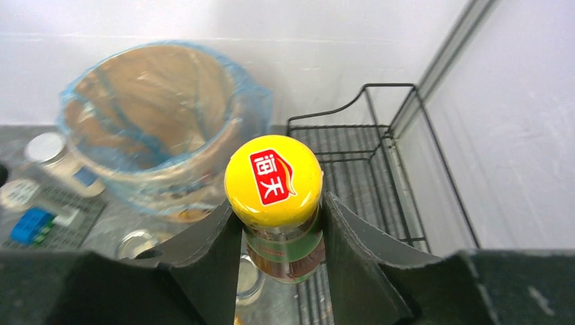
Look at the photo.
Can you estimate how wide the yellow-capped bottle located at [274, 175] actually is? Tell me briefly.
Approximately 3.0 cm.

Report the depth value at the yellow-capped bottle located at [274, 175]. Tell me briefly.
Looks like 10.0 cm.

